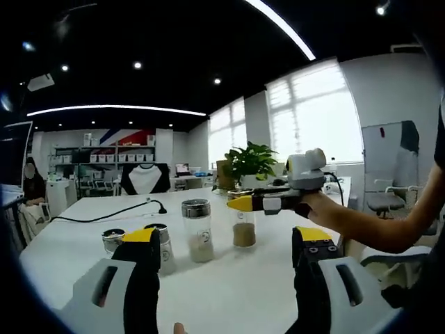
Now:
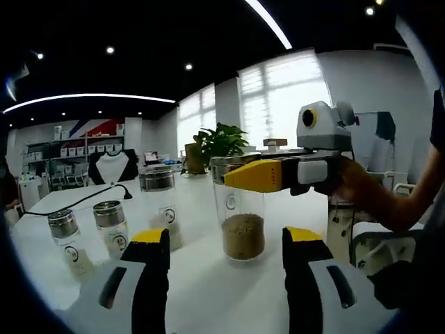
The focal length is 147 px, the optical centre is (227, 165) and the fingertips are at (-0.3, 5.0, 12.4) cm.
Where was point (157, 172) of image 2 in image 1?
[197, 204]
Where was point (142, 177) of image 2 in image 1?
[184, 207]
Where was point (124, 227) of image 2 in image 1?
[169, 245]
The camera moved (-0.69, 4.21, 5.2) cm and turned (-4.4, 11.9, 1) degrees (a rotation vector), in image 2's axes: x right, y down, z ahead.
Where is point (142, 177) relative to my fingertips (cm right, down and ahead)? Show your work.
Match in image 1: (184, 207)
Lens distortion: too large to triangulate
Depth: about 17.9 cm
Right of the camera: about -11.8 cm
Down from the camera: about 1.7 cm
From the fingertips = (right, down, depth) - fingertips = (-11.8, 1.7, 17.9) - (-0.3, 5.0, 12.4) = (-11.5, -3.3, 5.5) cm
Between the fingers? no
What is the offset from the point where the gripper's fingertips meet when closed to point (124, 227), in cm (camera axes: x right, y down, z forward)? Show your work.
Match in image 1: (169, 245)
Lens distortion: too large to triangulate
Depth: about 14.0 cm
Right of the camera: about -13.0 cm
Down from the camera: about 7.8 cm
From the fingertips = (right, down, depth) - fingertips = (-13.0, 7.8, 14.0) - (-0.3, 5.0, 12.4) = (-12.7, 2.8, 1.6) cm
Between the fingers? no
